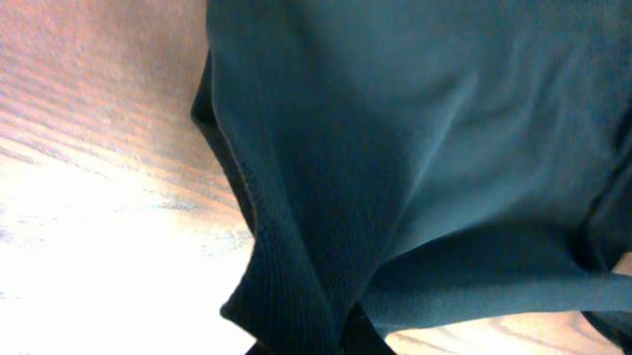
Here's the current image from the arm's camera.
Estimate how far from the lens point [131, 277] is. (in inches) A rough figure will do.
Looks like 8 inches.
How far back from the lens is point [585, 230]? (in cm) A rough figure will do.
I'd say 34 centimetres.
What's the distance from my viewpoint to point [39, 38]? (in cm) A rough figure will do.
About 18 centimetres.
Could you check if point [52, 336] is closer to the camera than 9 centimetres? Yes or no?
no
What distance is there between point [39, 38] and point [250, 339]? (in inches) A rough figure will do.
The distance is about 9 inches.
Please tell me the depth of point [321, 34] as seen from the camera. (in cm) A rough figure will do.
That's 22 centimetres.
